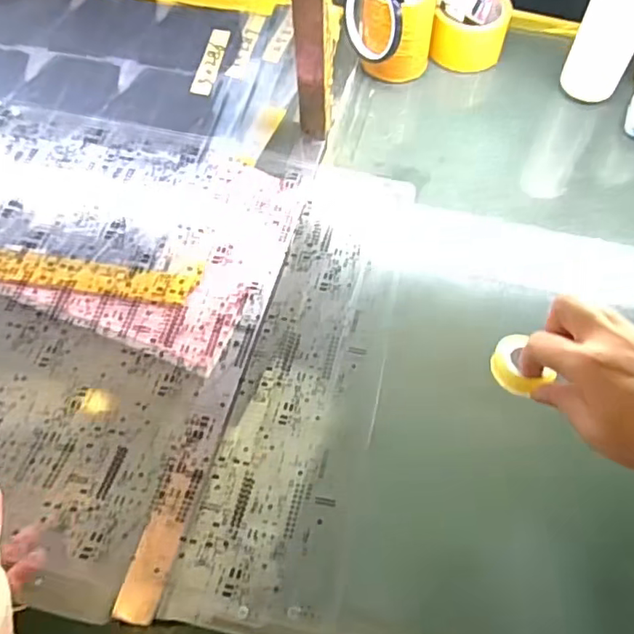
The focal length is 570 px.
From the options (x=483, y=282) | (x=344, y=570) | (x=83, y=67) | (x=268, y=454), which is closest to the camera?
(x=344, y=570)

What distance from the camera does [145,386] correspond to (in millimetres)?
506

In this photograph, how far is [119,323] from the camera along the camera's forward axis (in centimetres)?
52.8

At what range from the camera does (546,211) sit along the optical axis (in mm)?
606

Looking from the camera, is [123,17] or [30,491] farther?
[123,17]

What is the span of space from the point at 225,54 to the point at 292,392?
1.396 feet

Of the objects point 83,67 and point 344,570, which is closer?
point 344,570

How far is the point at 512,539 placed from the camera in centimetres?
46.5

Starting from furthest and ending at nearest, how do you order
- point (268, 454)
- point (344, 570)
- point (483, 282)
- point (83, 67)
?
point (83, 67)
point (483, 282)
point (268, 454)
point (344, 570)

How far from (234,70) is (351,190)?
218 mm

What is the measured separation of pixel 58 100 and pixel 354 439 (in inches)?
19.26

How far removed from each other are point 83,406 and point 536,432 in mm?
378

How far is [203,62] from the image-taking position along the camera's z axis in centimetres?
67.7

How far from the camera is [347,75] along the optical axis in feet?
2.260

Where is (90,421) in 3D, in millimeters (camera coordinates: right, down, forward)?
(-185, 86, 494)

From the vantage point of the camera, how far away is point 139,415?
0.495m

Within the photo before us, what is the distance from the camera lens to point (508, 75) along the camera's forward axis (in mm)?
692

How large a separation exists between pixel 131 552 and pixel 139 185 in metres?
0.345

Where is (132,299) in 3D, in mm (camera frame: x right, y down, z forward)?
(-166, -16, 539)

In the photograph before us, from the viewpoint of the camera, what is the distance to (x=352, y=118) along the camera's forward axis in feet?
2.154

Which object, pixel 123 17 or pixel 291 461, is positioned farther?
pixel 123 17

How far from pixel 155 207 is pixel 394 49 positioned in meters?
0.305

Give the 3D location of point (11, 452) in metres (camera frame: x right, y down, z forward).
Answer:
(-0.238, 0.106, 0.478)
